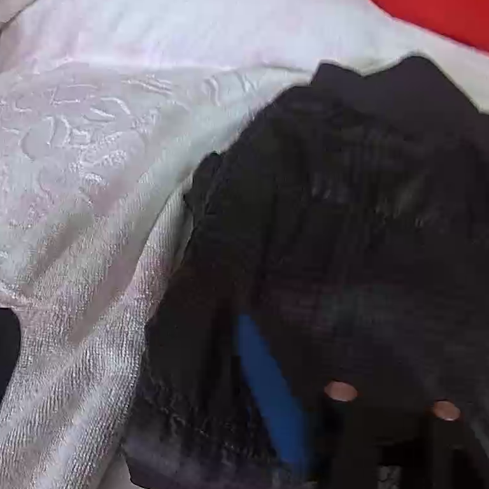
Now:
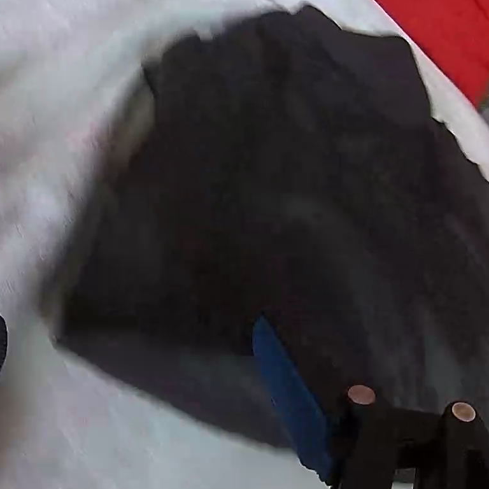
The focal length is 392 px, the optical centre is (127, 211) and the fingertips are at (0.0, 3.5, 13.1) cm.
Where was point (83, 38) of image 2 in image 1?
[120, 184]
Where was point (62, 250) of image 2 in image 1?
[131, 396]
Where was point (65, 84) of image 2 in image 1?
[111, 237]
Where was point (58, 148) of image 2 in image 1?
[115, 304]
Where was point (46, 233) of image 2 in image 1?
[115, 382]
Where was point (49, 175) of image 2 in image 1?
[110, 330]
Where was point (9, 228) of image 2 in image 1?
[83, 383]
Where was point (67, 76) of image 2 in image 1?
[111, 229]
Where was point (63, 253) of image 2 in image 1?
[132, 398]
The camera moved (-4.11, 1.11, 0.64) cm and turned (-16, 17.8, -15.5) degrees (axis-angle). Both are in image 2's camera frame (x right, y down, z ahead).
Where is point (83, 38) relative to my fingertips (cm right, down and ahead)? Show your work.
In image 1: (120, 184)
Lens distortion: large, but it mostly cancels out here
Without the rotation = (120, 184) rotated by (16, -17.8, 15.5) degrees = (14, 46)
Parallax in x = 14 - 83 = -69 px
Pixels from centre = 14 - 127 = -113 px
Depth = (focal length * move right - pixels from centre * move ahead) / parallax = (392 * (-4.11) - (-113) * 0.64) / (-69) = (-1611.12 - (-72.32)) / (-69) = -1538.8 / (-69) = 22.3 cm
Right of the camera ≈ -2.7 cm
Down from the camera ≈ -10.6 cm
From the fingertips = (right, down, depth) - fingertips = (-2.7, -10.6, 22.3) - (0.0, 3.5, 13.1) = (-2.7, -14.1, 9.2) cm
Between the fingers? no
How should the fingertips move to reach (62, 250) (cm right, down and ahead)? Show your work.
In image 1: (131, 396)
Lens distortion: large, but it mostly cancels out here
Without the rotation = (131, 396) rotated by (16, -17.8, 15.5) degrees = (-24, 261)
Parallax in x = -24 - 62 = -86 px
Pixels from centre = -24 - 127 = -151 px
Depth = (focal length * move right - pixels from centre * move ahead) / parallax = (392 * (-4.11) - (-151) * 0.64) / (-86) = (-1611.12 - (-96.64)) / (-86) = -1514.48 / (-86) = 17.6 cm
Right of the camera = (x - centre x) * depth / focal length = (62 - 127) * 17.6 / 392 = -2.9 cm
Down from the camera = (y - centre y) * depth / focal length = (250 - 211) * 17.6 / 392 = 1.8 cm
From the fingertips = (right, down, depth) - fingertips = (-2.9, 1.8, 17.6) - (0.0, 3.5, 13.1) = (-2.9, -1.7, 4.5) cm
Between the fingers? no
